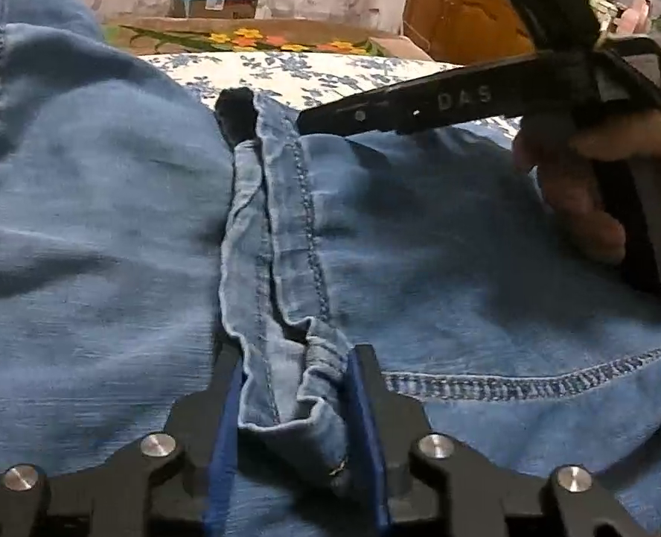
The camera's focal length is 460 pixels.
From where the camera stands, is the spot at pixel [485, 10] or the spot at pixel [365, 446] closer?
the spot at pixel [365, 446]
Range to the spot at pixel [607, 74]?
14.8cm
Report the depth value at the spot at pixel [307, 355].
12.3cm
Next, the distance between the spot at pixel [373, 322] and the spot at pixel [307, 355].
2.7cm
distance from camera to the spot at pixel [296, 146]?
17.4cm
